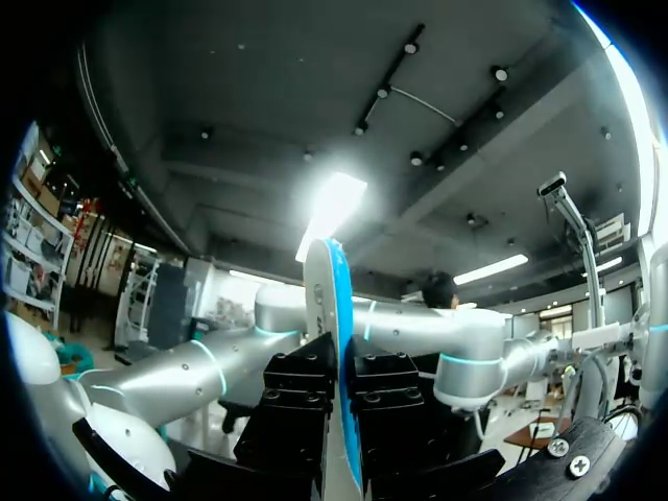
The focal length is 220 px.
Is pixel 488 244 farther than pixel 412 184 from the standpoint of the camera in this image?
Yes

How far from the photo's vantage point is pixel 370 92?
139.0 cm

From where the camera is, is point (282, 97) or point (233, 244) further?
point (233, 244)

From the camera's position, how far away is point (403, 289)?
473.9 cm

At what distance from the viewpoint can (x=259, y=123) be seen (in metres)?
1.782

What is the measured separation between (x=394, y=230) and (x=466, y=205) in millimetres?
966

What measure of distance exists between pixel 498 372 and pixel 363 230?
3012mm

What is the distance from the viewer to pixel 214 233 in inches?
155.50

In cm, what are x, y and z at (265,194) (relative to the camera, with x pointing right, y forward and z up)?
(-96.6, 267.9, 80.2)

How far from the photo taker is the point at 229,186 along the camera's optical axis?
2.602 metres

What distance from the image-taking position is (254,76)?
1291 millimetres

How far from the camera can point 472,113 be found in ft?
4.231

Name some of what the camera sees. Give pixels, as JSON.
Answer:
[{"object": "insole", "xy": [336, 314]}]

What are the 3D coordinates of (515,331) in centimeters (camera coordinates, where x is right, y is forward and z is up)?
(431.9, 393.8, -185.2)

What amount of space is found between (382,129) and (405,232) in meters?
1.467

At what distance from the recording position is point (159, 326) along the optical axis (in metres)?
1.235

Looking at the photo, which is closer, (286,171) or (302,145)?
(302,145)

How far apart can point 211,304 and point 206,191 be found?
8.554 feet
